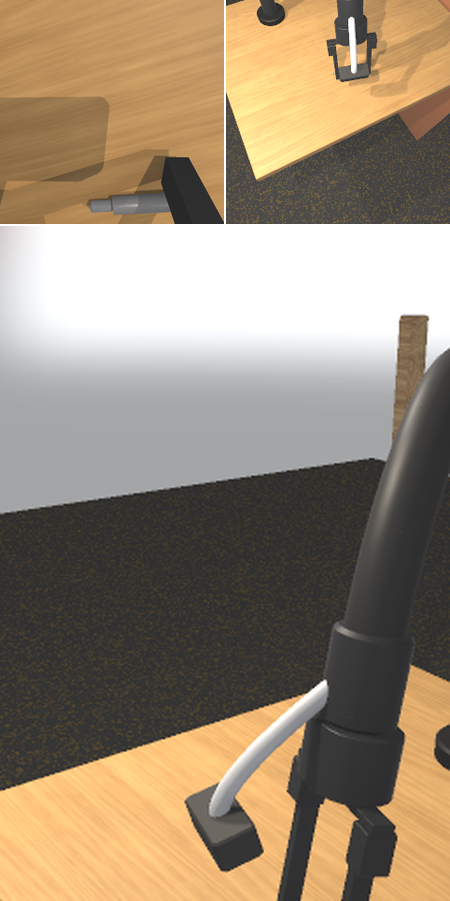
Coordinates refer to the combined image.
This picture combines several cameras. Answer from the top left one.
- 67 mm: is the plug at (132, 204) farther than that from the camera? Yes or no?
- Yes
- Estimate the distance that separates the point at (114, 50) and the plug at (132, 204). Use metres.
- 0.070 m
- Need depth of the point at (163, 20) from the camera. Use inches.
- 3.7 in
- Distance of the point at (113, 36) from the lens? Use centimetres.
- 9.5 cm
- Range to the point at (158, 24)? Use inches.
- 3.7 in
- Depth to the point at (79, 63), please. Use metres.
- 0.098 m
